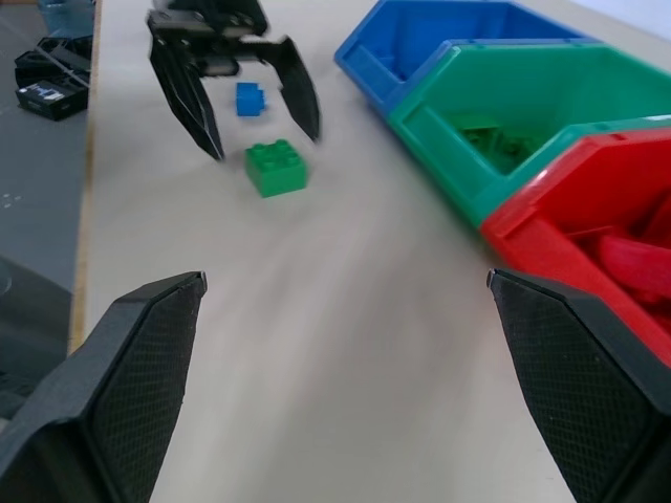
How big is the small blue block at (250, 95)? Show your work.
Actual size ≈ 2.7 cm
Opposite edges: (250, 83), (250, 115)
Size in the image = 115 - 83 = 32 px
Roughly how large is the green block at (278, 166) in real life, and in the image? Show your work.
Actual size ≈ 3.9 cm
Opposite edges: (248, 174), (303, 161)
Size in the image = √((303 - 248)² + (174 - 161)²) = 57 px
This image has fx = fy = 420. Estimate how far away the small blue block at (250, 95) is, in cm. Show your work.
Distance = focal length × actual size / size in the image = 420 × 2.7 / 32 = 35.4 cm
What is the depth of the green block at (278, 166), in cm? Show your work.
Distance = focal length × actual size / size in the image = 420 × 3.9 / 57 = 28.7 cm
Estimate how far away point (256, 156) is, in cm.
26.9
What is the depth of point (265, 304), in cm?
21.6
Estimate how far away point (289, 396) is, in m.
0.181
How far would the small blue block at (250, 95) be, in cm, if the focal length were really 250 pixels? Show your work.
Distance = focal length × actual size / size in the image = 250 × 2.7 / 32 = 21.1 cm
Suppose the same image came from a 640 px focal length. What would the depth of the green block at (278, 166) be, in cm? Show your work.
Distance = focal length × actual size / size in the image = 640 × 3.9 / 57 = 43.8 cm
